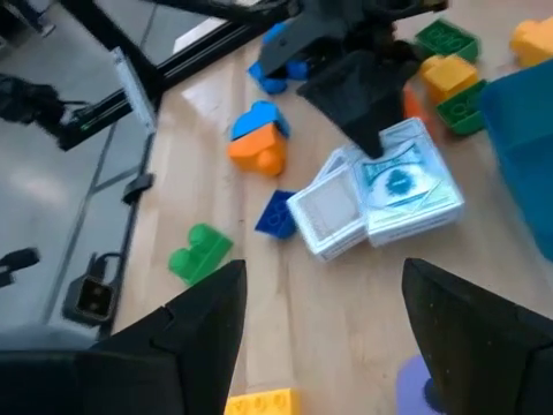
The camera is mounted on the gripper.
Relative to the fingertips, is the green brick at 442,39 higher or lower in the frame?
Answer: higher
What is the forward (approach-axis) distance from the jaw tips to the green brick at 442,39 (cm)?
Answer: 31
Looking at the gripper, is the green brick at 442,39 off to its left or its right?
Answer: right
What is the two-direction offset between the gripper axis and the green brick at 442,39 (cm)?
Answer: right by 15, then up by 9
